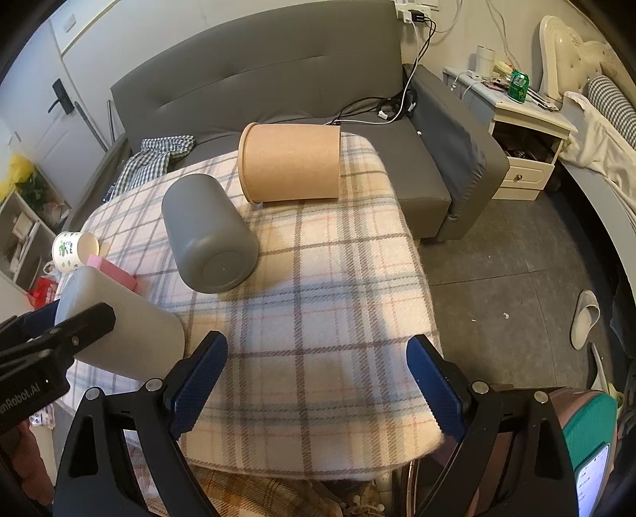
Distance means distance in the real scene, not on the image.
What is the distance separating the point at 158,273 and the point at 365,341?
0.750 ft

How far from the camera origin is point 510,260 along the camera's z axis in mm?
695

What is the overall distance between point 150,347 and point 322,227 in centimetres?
18.2

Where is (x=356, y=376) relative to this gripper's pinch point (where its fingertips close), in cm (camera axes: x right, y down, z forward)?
(2.6, 4.0, 2.9)

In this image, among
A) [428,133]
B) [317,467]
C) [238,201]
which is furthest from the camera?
[428,133]

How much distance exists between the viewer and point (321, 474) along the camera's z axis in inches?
4.85

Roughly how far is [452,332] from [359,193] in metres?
0.58

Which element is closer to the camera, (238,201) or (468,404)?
(468,404)

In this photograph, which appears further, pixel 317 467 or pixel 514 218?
pixel 514 218

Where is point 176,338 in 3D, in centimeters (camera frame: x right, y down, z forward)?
(-11.5, 5.8, 17.1)

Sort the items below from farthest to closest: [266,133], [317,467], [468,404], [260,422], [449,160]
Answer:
[449,160]
[266,133]
[260,422]
[317,467]
[468,404]

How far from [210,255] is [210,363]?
92 millimetres

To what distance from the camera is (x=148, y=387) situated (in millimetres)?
64

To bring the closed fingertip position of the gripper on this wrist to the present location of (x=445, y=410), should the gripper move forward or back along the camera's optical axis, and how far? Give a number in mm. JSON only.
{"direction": "back", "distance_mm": 62}

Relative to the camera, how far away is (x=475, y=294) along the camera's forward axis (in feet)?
2.18

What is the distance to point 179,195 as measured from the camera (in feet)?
0.62

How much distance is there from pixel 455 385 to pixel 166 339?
18.9 cm

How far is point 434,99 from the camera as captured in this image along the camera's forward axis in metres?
0.50

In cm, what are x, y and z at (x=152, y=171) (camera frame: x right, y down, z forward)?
(-57.2, -33.4, 65.8)

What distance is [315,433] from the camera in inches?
5.52

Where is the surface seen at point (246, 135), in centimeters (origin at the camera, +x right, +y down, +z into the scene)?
(-6.4, -12.0, 19.3)

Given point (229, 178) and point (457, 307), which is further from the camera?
point (457, 307)

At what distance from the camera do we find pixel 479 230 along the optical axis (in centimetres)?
77.4

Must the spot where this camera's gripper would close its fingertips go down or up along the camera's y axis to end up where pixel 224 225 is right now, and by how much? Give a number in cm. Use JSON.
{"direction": "up", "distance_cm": 6.7}

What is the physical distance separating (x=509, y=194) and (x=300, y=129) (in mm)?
1066

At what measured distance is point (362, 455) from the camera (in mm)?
127

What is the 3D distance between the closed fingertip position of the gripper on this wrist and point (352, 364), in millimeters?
52
